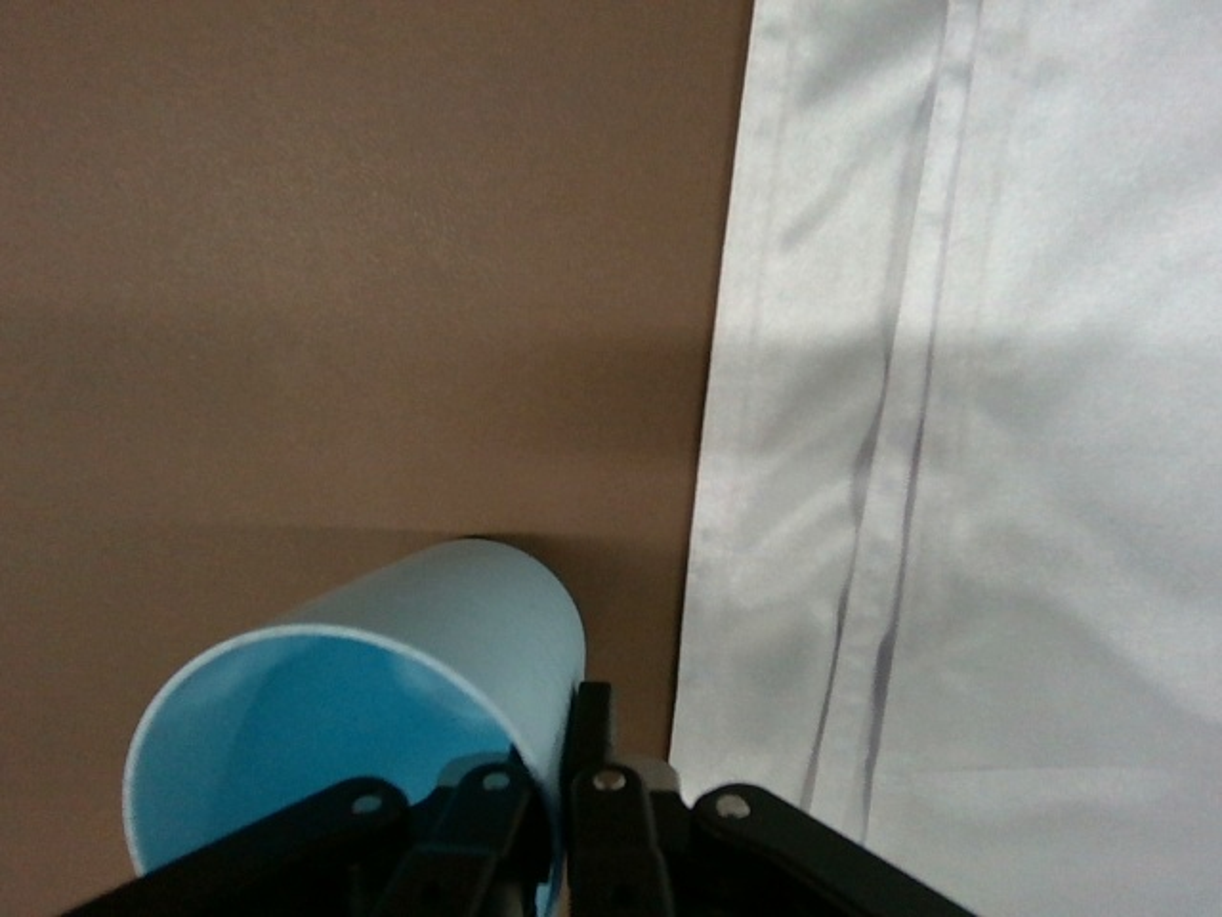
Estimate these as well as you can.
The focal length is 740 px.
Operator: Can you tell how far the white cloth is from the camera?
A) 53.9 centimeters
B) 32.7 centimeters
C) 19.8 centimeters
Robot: C
